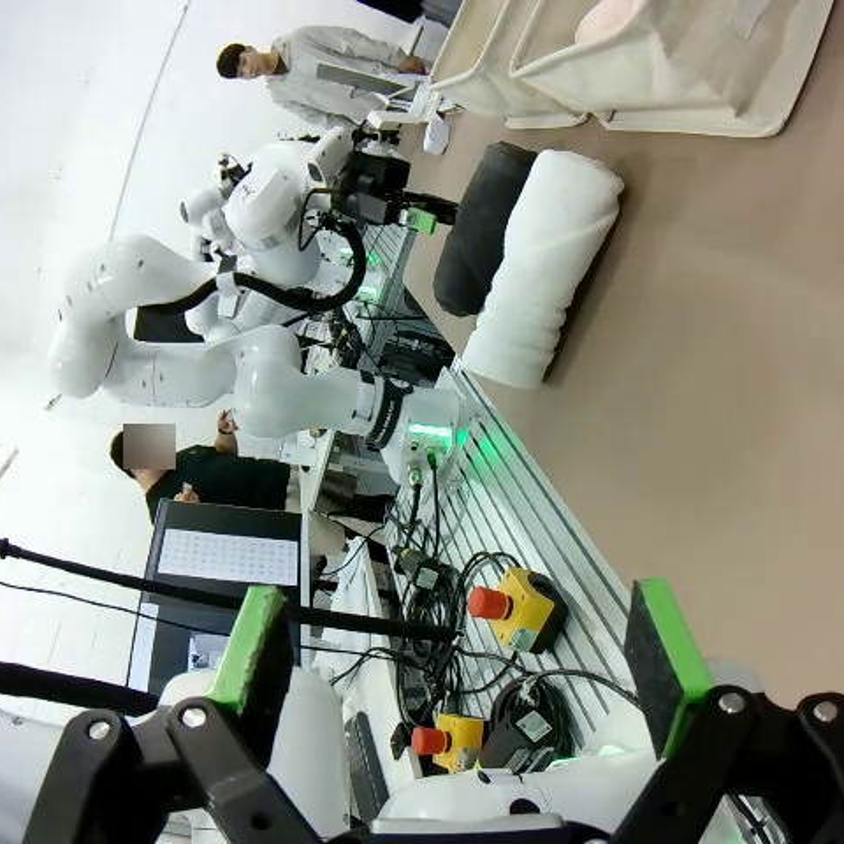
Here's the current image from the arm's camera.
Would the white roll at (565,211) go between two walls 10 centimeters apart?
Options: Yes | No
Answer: Yes
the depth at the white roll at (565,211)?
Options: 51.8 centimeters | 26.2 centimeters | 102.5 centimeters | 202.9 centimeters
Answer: 51.8 centimeters
